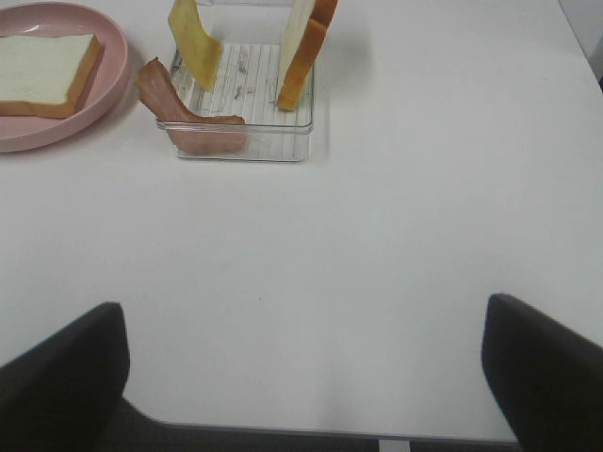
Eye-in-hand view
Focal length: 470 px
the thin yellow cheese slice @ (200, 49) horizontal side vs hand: left
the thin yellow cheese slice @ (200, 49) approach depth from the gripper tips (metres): 0.405
